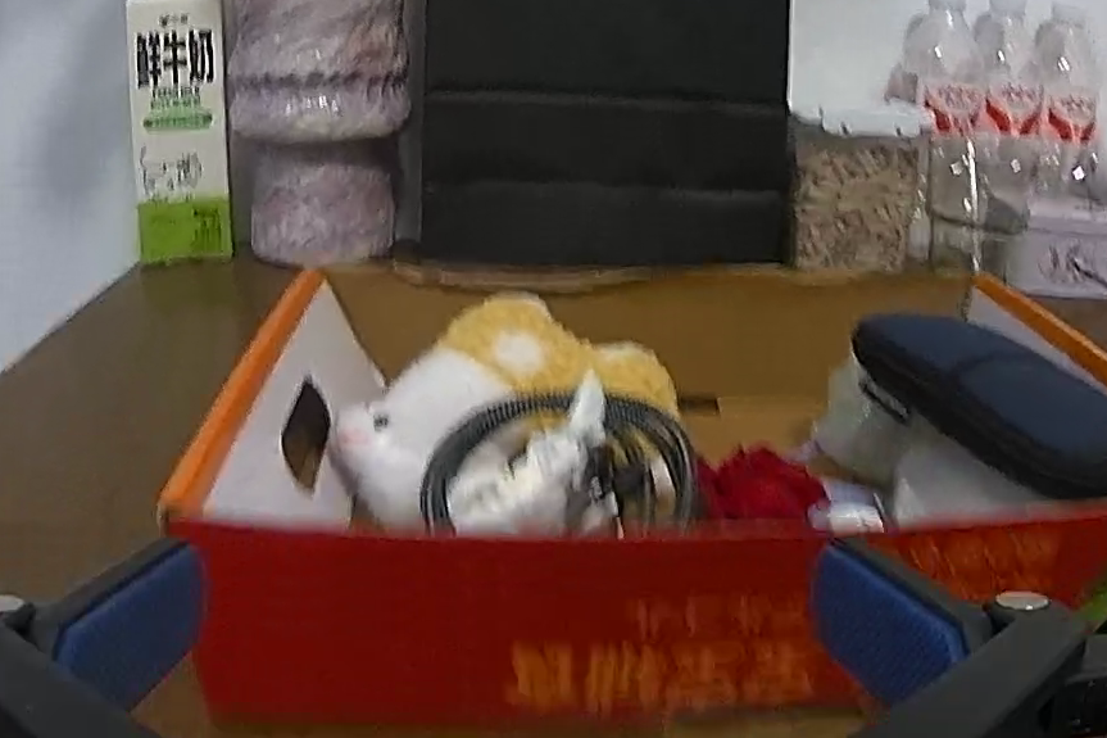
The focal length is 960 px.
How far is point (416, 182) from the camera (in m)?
0.726
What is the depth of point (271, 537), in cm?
22.2
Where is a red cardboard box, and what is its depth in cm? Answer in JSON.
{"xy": [329, 623], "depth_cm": 23.1}
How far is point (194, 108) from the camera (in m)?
0.668
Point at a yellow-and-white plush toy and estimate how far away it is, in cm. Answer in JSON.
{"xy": [507, 344], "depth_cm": 36.7}
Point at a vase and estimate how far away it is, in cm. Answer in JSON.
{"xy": [314, 3], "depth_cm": 61.6}
